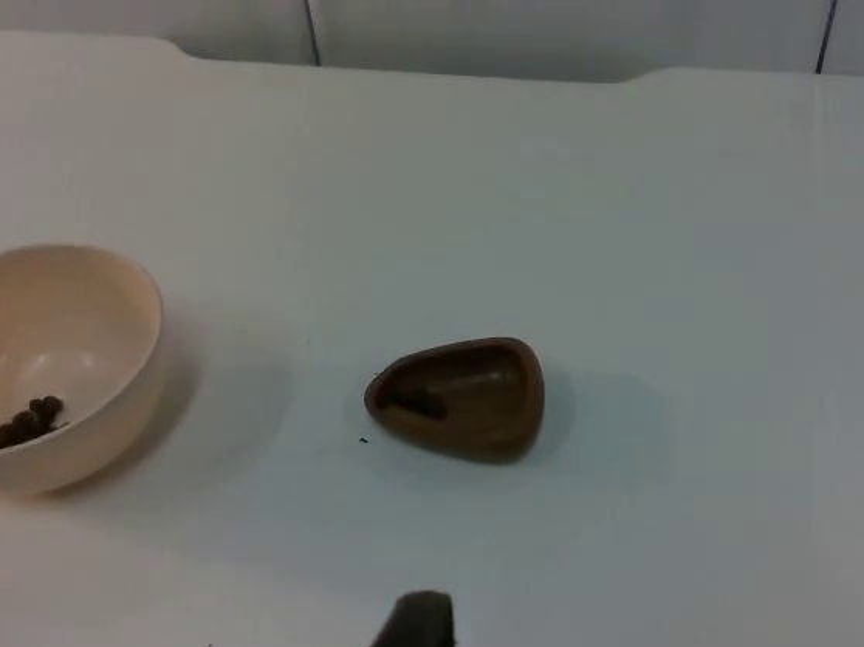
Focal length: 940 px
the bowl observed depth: 53.9 centimetres
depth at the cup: 50.1 centimetres
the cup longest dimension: 9.4 centimetres
